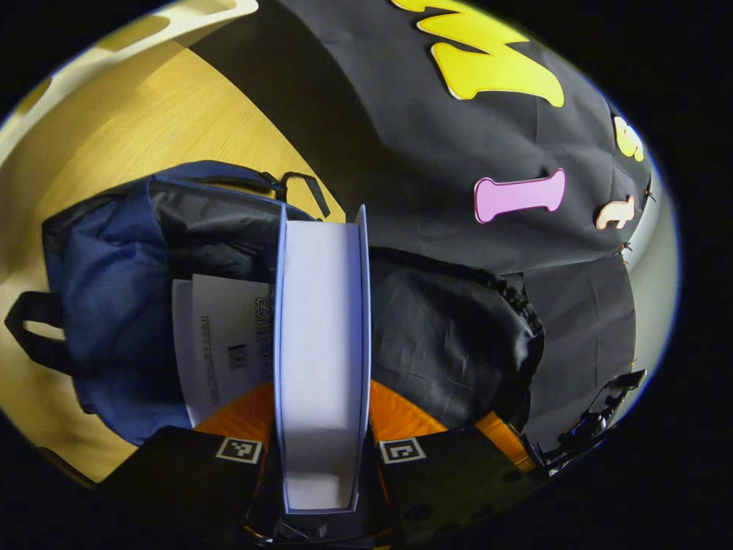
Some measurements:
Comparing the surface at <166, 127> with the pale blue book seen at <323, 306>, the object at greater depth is the surface at <166, 127>.
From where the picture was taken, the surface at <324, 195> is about 0.538 m away.
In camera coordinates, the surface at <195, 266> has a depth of 0.170 m.
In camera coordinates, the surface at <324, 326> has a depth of 0.101 m.
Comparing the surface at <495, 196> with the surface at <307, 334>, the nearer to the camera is the surface at <307, 334>.
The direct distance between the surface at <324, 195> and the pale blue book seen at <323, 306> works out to 0.498 m.
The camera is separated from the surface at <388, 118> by 0.339 m.
